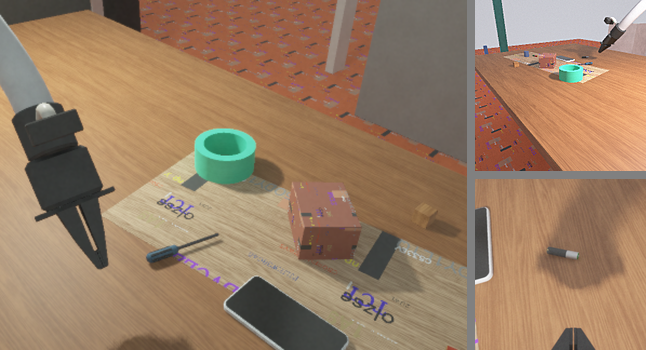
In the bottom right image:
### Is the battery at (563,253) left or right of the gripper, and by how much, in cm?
About 1.4cm left.

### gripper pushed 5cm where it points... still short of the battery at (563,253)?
Yes

